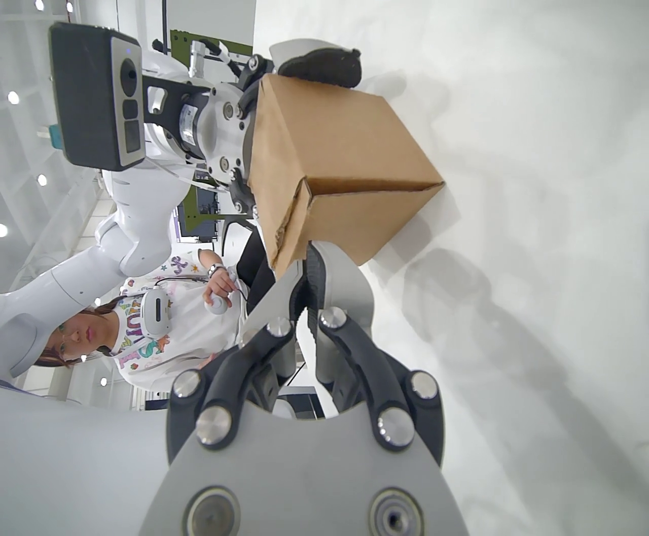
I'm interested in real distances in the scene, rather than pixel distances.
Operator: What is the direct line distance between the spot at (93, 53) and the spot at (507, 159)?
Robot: 190 mm
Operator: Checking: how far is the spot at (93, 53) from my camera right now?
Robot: 98 mm
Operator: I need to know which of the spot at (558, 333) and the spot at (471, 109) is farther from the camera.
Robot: the spot at (471, 109)
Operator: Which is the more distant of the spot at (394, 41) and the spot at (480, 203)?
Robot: the spot at (394, 41)
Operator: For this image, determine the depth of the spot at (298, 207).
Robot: 115 mm
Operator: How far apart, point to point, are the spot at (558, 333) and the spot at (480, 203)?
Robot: 63 mm
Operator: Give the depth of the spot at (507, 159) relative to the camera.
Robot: 101 mm
